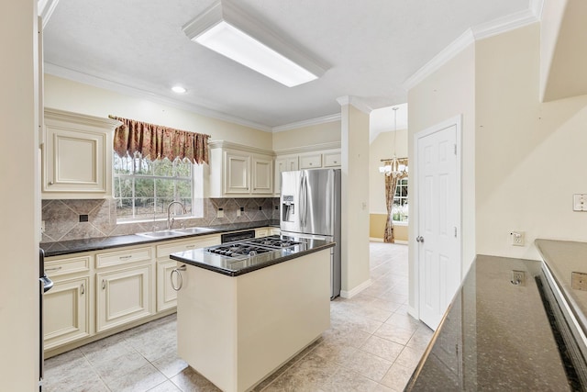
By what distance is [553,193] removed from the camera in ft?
6.63

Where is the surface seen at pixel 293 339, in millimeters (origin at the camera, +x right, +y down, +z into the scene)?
(-4, 1200, 2311)

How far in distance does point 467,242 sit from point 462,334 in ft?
5.47

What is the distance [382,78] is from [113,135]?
3.08 m

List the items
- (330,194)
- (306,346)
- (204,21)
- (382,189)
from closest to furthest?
(204,21), (306,346), (330,194), (382,189)

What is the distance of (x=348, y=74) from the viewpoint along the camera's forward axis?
10.1 ft

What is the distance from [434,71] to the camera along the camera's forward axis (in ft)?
9.16

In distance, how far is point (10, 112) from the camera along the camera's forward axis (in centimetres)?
75

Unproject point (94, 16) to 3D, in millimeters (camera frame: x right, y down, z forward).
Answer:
(-1493, -1339, 2062)

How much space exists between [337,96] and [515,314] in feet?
10.6

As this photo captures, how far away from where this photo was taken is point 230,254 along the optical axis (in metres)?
2.22

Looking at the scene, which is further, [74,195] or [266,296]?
[74,195]

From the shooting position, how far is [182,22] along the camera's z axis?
6.97ft

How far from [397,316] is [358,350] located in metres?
0.95

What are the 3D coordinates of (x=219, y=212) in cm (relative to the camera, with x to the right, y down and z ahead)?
(-120, 27, 448)

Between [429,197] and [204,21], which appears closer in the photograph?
[204,21]

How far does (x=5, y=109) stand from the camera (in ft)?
2.42

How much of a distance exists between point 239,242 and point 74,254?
146cm

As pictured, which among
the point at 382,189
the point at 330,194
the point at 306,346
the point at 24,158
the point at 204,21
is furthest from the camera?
the point at 382,189

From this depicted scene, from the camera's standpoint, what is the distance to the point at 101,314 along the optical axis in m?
2.64

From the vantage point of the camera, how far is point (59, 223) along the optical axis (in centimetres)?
285

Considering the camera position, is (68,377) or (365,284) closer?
(68,377)

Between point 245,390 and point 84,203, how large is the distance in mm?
2599
